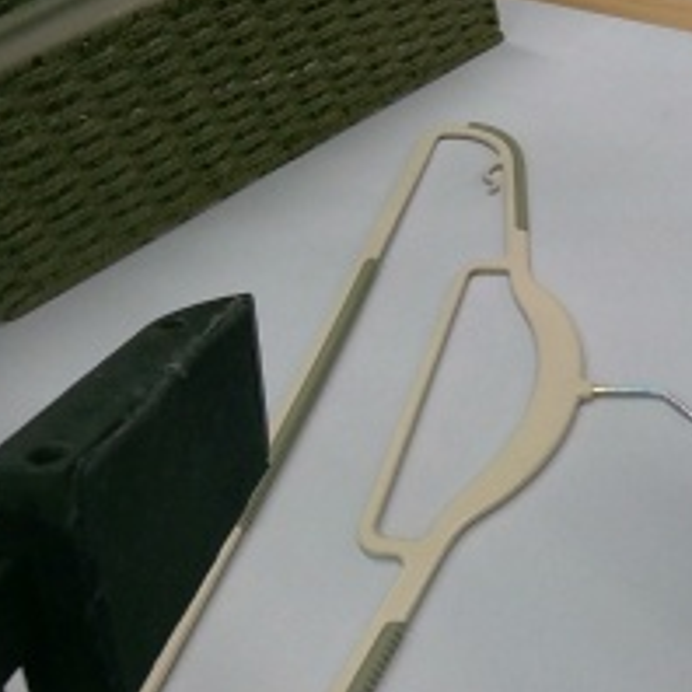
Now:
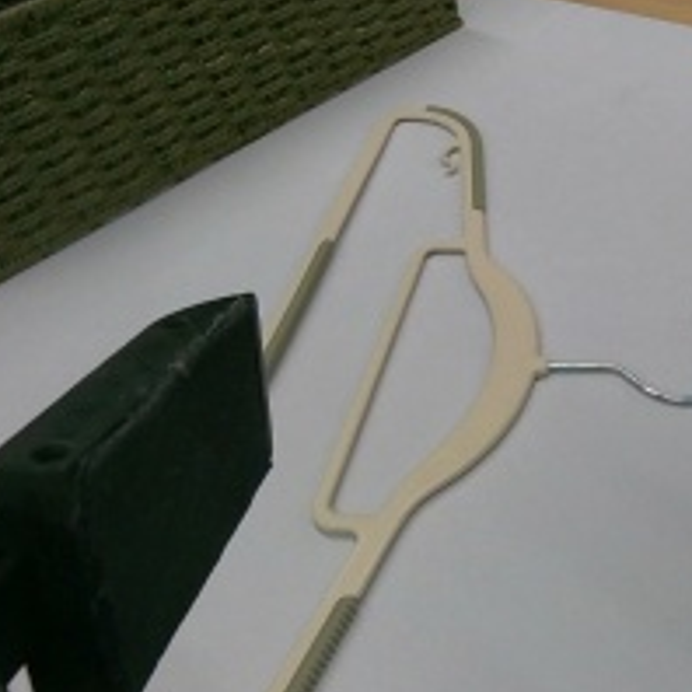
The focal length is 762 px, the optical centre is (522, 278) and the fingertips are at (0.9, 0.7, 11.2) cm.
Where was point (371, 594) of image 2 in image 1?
[417, 619]
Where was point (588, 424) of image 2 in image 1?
[634, 451]
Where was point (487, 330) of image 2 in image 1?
[531, 352]
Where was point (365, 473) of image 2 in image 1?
[409, 497]
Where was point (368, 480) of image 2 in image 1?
[413, 504]
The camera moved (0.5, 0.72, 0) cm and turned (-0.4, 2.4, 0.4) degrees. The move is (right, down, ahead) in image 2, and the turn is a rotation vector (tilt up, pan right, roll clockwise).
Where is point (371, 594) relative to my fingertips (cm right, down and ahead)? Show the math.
In image 1: (417, 619)
Lens distortion: small
With the camera's turn undone = (417, 619) rotated by (0.4, -2.4, -0.4) degrees = (387, 616)
Disparity in y = 616 - 594 = 22 px
Pixels from centre = 616 - 278 = 338 px
Depth = (focal length * move down - pixels from centre * move ahead) / disparity = (762 * 0.72 - 338 * 0) / 22 = (548.64 - 0) / 22 = 548.64 / 22 = 24.9 cm
Right of the camera = (x - centre x) * depth / focal length = (371 - 522) * 24.9 / 762 = -4.9 cm
Down from the camera = (y - centre y) * depth / focal length = (594 - 278) * 24.9 / 762 = 10.3 cm
From the fingertips = (right, down, depth) - fingertips = (-4.9, 10.3, 24.9) - (0.9, 0.7, 11.2) = (-5.8, 9.6, 13.7) cm
Is that point where the fingertips would close? no
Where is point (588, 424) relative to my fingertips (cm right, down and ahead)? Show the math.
In image 1: (634, 451)
Lens distortion: small
With the camera's turn undone = (634, 451) rotated by (0.4, -2.4, -0.4) degrees = (603, 444)
Disparity in y = 444 - 424 = 20 px
Pixels from centre = 444 - 278 = 166 px
Depth = (focal length * move down - pixels from centre * move ahead) / disparity = (762 * 0.72 - 166 * 0) / 20 = (548.64 - 0) / 20 = 548.64 / 20 = 27.4 cm
Right of the camera = (x - centre x) * depth / focal length = (588 - 522) * 27.4 / 762 = 2.4 cm
Down from the camera = (y - centre y) * depth / focal length = (424 - 278) * 27.4 / 762 = 5.2 cm
From the fingertips = (right, down, depth) - fingertips = (2.4, 5.2, 27.4) - (0.9, 0.7, 11.2) = (1.5, 4.5, 16.2) cm
Is that point where the fingertips would close? no
